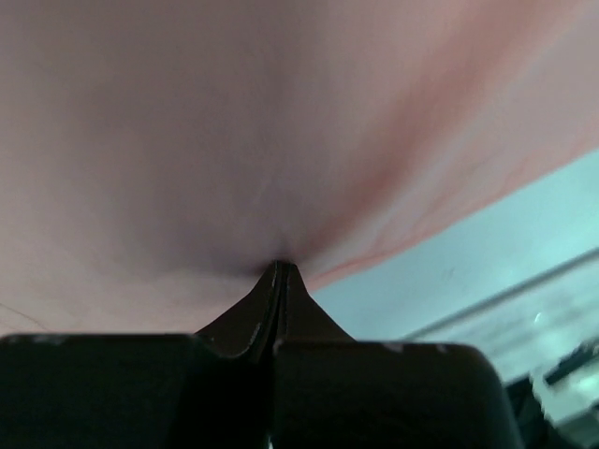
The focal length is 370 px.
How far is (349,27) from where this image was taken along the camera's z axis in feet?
0.272

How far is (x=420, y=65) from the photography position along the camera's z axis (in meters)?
0.097

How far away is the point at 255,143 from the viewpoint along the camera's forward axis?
0.099 meters

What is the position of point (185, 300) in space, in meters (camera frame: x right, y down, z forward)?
(-0.045, 0.029, 0.145)

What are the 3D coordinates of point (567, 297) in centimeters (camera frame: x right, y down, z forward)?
(25.2, 6.6, 33.9)

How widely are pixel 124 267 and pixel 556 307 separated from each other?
387 millimetres

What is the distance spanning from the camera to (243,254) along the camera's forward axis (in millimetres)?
135

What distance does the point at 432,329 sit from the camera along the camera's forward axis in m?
0.287

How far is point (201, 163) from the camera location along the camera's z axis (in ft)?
0.323

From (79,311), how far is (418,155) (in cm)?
13.1

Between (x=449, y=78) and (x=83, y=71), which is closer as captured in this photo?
(x=83, y=71)

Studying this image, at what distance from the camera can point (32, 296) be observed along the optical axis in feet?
0.379

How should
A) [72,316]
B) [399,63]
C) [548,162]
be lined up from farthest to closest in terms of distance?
[548,162], [72,316], [399,63]

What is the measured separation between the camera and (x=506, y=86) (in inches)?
4.47

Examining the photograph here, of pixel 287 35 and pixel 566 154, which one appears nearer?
pixel 287 35

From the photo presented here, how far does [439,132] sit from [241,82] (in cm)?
6.9

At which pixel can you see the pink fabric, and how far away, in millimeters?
[235, 123], 93 millimeters

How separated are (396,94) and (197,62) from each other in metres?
0.054
